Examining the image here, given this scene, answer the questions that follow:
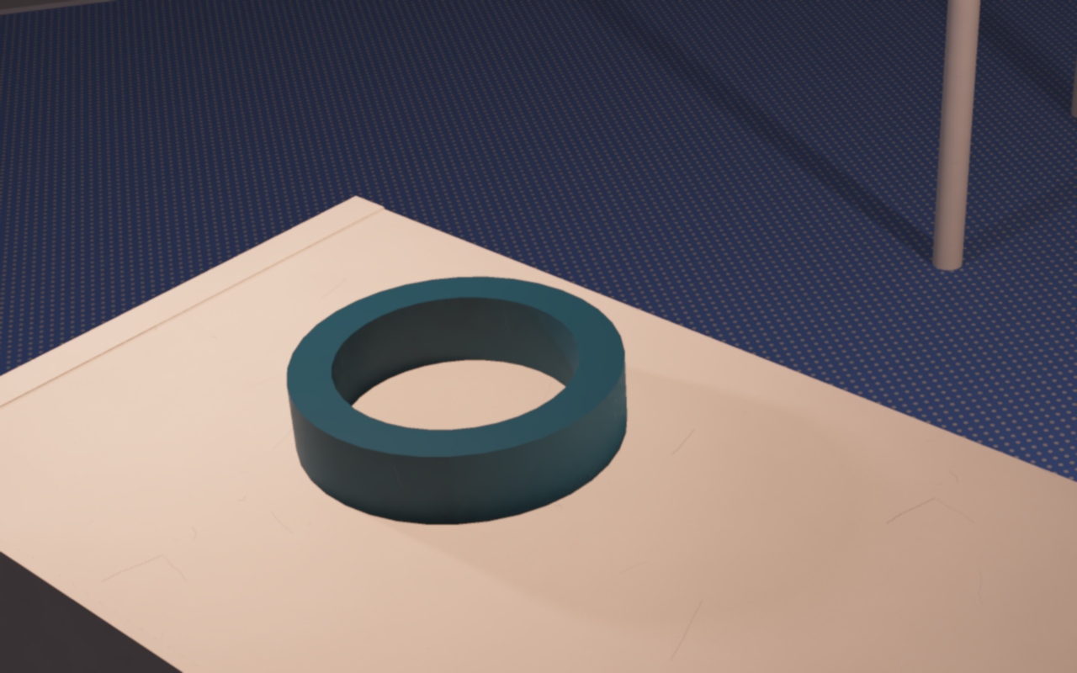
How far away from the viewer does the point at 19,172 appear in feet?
6.925

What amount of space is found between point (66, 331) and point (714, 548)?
1.365 metres

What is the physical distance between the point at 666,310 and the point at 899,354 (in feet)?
0.731

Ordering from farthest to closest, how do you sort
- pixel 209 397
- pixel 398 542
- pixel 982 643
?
pixel 209 397 > pixel 398 542 > pixel 982 643

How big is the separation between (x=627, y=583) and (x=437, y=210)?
1473mm

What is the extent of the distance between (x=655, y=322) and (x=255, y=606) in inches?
7.23

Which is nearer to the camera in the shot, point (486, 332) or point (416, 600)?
point (416, 600)

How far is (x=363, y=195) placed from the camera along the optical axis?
2014mm

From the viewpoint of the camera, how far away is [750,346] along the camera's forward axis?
1713 mm

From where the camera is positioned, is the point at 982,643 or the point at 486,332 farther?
the point at 486,332

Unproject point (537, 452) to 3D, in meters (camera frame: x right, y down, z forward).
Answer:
(0.000, 0.033, 0.543)

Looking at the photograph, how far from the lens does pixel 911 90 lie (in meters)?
2.166

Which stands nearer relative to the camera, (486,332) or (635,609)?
(635,609)

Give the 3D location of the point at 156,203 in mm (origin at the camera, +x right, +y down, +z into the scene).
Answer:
(-408, -142, 2026)

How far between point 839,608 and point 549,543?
85mm

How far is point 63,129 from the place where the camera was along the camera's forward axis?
7.230 ft

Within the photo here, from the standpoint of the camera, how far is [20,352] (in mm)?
1775

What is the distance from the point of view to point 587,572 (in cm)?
52.7

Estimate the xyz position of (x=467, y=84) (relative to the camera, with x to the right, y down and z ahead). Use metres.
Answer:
(-0.084, -0.298, 2.250)

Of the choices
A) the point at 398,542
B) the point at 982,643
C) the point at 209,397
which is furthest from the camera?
the point at 209,397

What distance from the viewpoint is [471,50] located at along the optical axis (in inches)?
92.10

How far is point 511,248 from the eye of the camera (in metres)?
1.896
